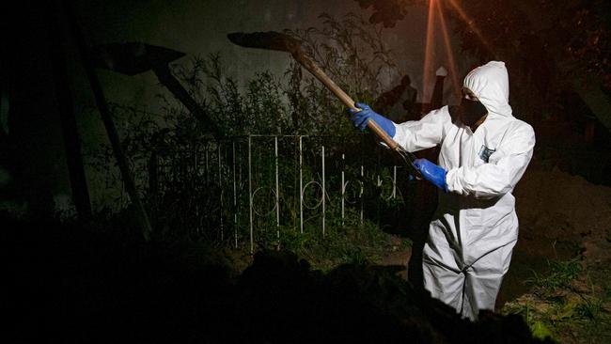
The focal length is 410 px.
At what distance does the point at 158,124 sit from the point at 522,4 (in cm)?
488

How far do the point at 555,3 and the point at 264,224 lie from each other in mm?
4468

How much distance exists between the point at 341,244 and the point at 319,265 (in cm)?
53

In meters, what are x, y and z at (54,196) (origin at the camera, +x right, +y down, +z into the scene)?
(-3.09, 0.31, 5.01)

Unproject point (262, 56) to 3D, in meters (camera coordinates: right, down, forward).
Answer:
(-0.62, -1.68, 5.95)

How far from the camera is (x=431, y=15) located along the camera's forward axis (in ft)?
23.9

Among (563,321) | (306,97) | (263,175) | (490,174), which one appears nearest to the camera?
(490,174)

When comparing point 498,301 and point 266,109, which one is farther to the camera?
point 266,109

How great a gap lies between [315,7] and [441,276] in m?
4.56

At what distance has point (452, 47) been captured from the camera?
296 inches

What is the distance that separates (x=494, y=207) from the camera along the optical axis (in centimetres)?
309

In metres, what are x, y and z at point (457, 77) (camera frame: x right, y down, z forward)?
(2.83, -1.76, 7.60)

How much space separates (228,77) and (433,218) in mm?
3622

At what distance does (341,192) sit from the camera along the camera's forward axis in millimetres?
5316

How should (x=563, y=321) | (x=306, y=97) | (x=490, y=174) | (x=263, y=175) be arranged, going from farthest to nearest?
(x=306, y=97) > (x=263, y=175) > (x=563, y=321) > (x=490, y=174)

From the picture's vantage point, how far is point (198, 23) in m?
5.59

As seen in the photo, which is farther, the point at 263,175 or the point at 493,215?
the point at 263,175

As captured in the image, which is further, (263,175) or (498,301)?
(263,175)

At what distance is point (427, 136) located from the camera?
3.55 meters

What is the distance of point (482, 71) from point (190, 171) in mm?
3462

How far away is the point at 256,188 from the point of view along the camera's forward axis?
4.84 metres

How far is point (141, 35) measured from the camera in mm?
5289

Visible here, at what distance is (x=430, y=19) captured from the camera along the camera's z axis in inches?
285
